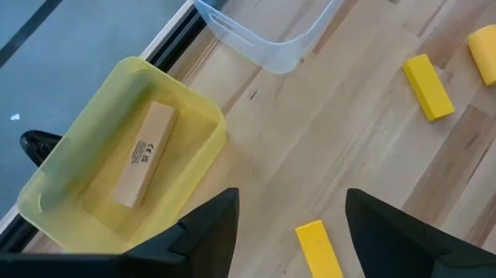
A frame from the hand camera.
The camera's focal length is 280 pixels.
### Turning the picture 90 degrees anticlockwise into portrait, which half would hold the yellow bar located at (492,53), the bottom or top?
top

### If you pan a magnifier upward starting at the photo's bottom edge, which of the yellow block located at (311,232) or the yellow bar does it pass over first?
the yellow block

### Viewed from the camera, which direction does the yellow bar move if it trades places with the yellow block located at (311,232): right or left?
left

